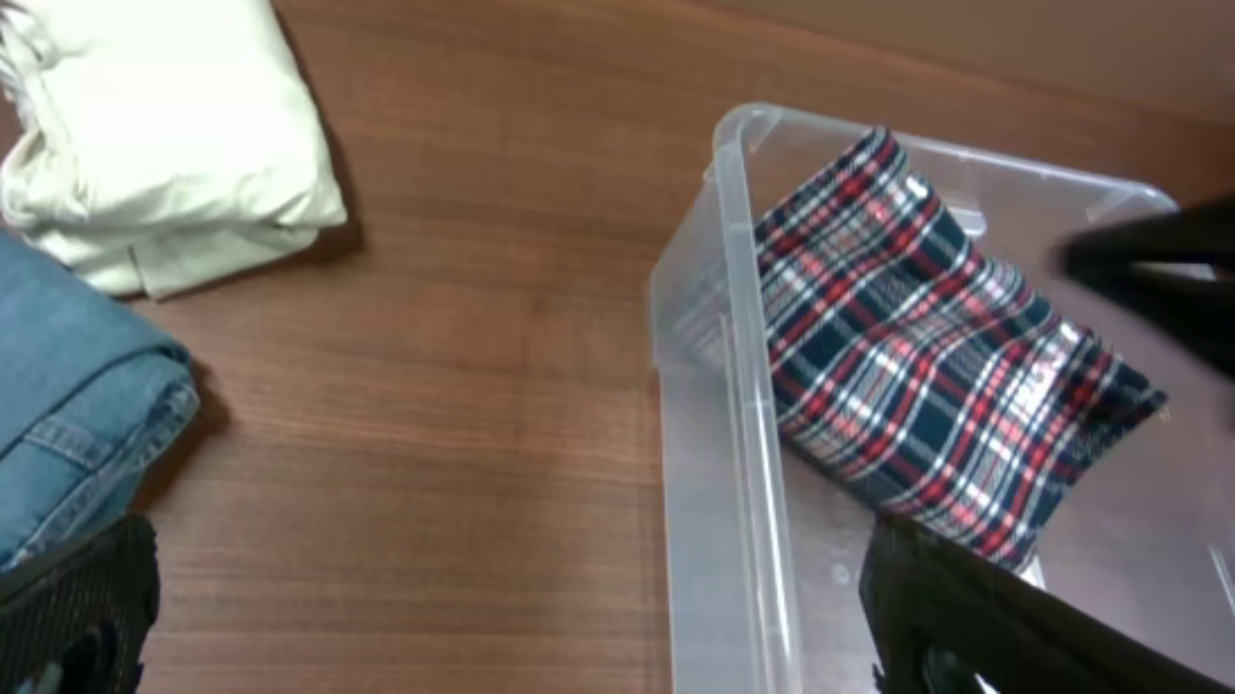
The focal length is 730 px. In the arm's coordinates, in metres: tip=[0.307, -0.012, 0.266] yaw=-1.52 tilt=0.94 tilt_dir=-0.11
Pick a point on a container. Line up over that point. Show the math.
Container: pixel (699, 334)
Where the gripper would land: (383, 626)
Gap right in the picture ≈ 0.136 m
Gap up in the picture ≈ 0.128 m
Picture right, in the arm's axes = (cos(yaw), sin(yaw)) = (cos(-1.52), sin(-1.52)) = (0.051, -0.999)
Picture up, in the arm's axes = (-sin(yaw), cos(yaw)) = (0.999, 0.051)
Move = gap right × picture right + gap up × picture up = 0.136 × (0.051, -0.999) + 0.128 × (0.999, 0.051) = (0.135, -0.129) m
Target = tip + move = (0.307, -0.012) + (0.135, -0.129) = (0.442, -0.141) m
Distance to move = √(0.135² + (-0.129)²) = 0.187 m
Lined up to begin with (within 0.02 m)? 0.187 ≥ 0.02, so no
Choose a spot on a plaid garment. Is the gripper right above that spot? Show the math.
Plaid garment: pixel (920, 354)
Where the gripper would land: (383, 626)
Gap right in the picture ≈ 0.262 m
Gap up in the picture ≈ 0.130 m
Picture right, in the arm's axes = (cos(yaw), sin(yaw)) = (cos(-1.52), sin(-1.52)) = (0.051, -0.999)
Picture up, in the arm's axes = (-sin(yaw), cos(yaw)) = (0.999, 0.051)
Move = gap right × picture right + gap up × picture up = 0.262 × (0.051, -0.999) + 0.130 × (0.999, 0.051) = (0.143, -0.255) m
Target = tip + move = (0.307, -0.012) + (0.143, -0.255) = (0.450, -0.267) m
Distance to move = √(0.143² + (-0.255)²) = 0.292 m
Lined up (within 0.02 m)? 0.292 ≥ 0.02, so no
